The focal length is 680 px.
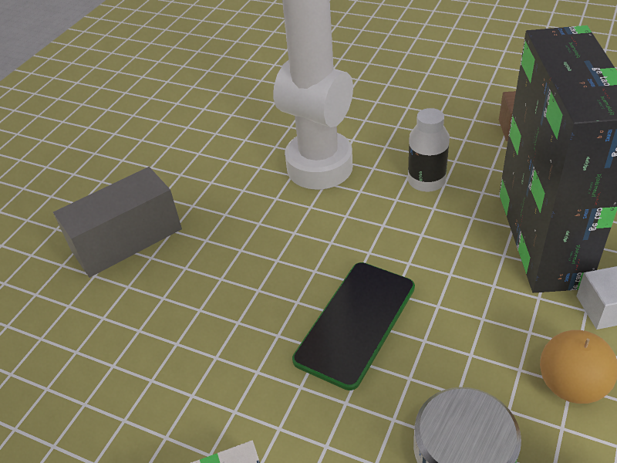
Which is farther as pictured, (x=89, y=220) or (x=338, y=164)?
(x=338, y=164)

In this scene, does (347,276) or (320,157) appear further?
(320,157)

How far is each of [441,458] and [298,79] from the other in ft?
1.362

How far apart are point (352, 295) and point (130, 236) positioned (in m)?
0.256

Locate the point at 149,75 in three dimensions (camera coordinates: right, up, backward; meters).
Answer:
(-0.244, 0.240, -1.042)

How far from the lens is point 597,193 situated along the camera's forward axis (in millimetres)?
593

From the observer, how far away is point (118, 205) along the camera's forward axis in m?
0.738

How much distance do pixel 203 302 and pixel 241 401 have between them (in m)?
0.130

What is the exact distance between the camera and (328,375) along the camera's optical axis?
0.629 metres

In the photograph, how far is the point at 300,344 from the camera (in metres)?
0.657

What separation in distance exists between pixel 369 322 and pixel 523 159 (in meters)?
0.226

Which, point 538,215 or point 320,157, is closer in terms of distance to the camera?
point 538,215

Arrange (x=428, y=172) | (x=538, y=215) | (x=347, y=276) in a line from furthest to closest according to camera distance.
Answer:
(x=428, y=172)
(x=347, y=276)
(x=538, y=215)

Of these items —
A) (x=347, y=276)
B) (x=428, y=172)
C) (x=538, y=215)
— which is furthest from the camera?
(x=428, y=172)

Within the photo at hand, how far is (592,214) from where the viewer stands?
61.2 centimetres

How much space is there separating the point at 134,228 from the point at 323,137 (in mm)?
238

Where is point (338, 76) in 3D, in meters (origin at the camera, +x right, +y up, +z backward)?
(0.032, 0.168, -0.735)

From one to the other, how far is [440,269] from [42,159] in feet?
1.804

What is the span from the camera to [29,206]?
84.4 cm

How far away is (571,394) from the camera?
57.0 centimetres

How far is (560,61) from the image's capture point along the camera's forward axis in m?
0.603

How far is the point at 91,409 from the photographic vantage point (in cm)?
63.2

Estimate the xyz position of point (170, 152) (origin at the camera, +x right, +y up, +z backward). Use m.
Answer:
(-0.184, 0.105, -0.900)
